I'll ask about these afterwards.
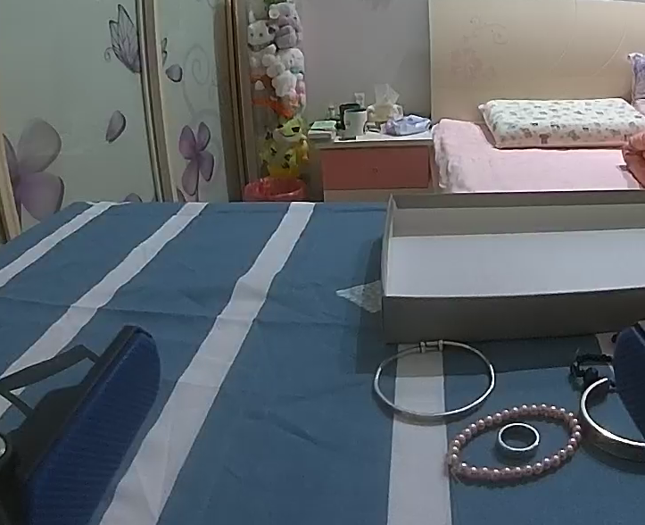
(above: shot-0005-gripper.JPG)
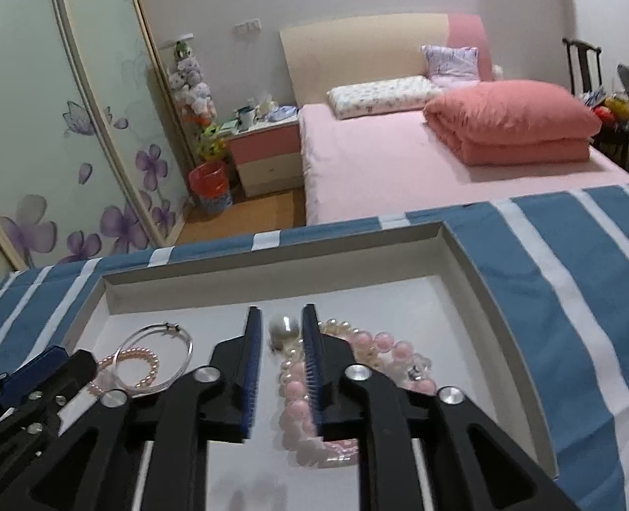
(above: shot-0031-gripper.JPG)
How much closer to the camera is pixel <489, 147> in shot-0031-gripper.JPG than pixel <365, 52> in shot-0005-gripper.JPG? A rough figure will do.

141 cm

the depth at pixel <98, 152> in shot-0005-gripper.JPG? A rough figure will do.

138 cm

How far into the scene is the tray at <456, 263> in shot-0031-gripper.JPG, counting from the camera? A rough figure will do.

22 cm

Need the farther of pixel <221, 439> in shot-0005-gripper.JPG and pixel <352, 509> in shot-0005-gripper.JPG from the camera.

Pixel <221, 439> in shot-0005-gripper.JPG

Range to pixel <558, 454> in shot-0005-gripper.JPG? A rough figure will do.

24 cm

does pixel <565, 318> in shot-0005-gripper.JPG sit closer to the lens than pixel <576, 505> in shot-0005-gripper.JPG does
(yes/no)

No

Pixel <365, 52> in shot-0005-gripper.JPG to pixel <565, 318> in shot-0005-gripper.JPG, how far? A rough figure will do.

222 cm

